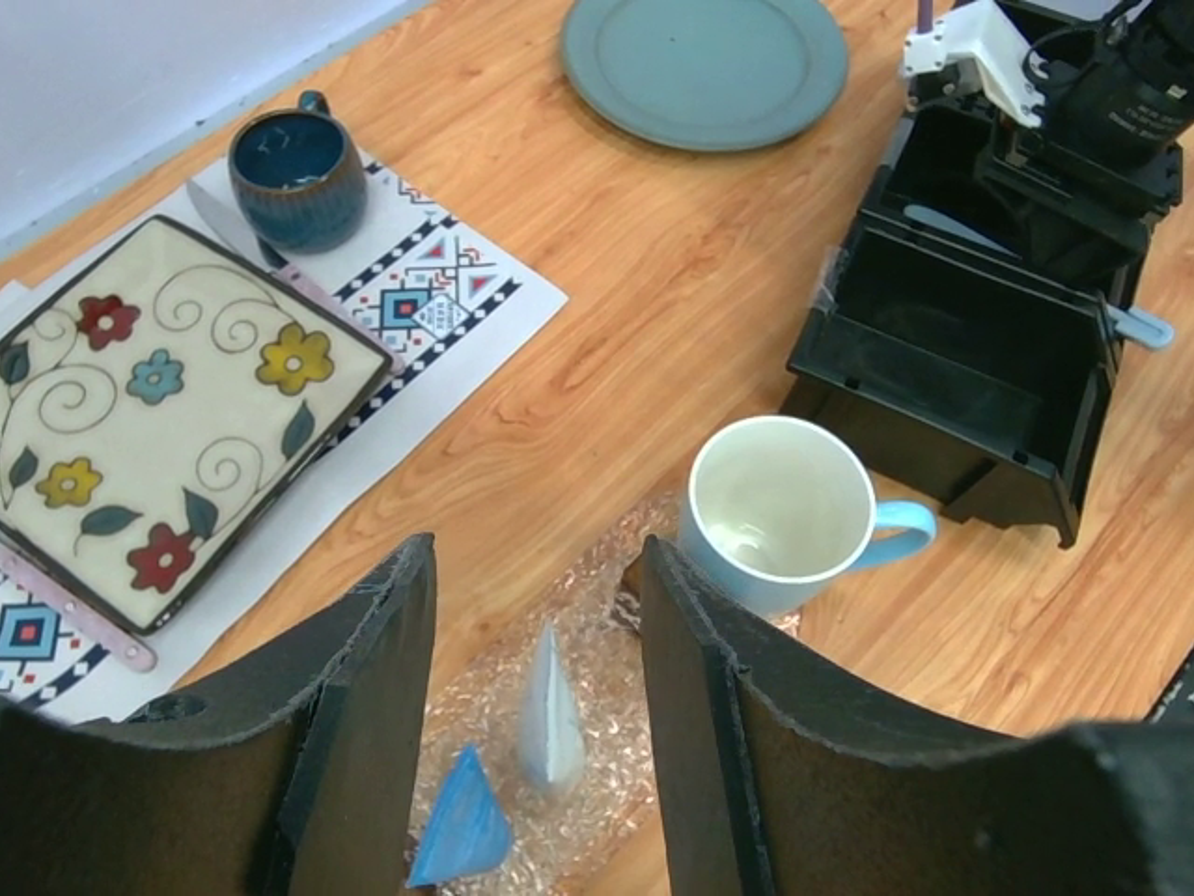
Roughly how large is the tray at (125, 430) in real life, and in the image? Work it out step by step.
Physical size ≈ 21.5 cm
Edges: (19, 547), (262, 272)
Apparent size = √((262 − 19)² + (547 − 272)²) = 367 px
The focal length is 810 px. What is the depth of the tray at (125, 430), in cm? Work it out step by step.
Distance from the camera = focal length × physical size ÷ apparent size = 810 × 21.5 ÷ 367 = 47.5 cm
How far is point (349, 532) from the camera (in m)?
0.468
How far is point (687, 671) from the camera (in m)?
0.098
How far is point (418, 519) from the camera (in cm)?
47.1
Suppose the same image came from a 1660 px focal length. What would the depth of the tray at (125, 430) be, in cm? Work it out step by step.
Distance from the camera = focal length × physical size ÷ apparent size = 1660 × 21.5 ÷ 367 = 97.2 cm
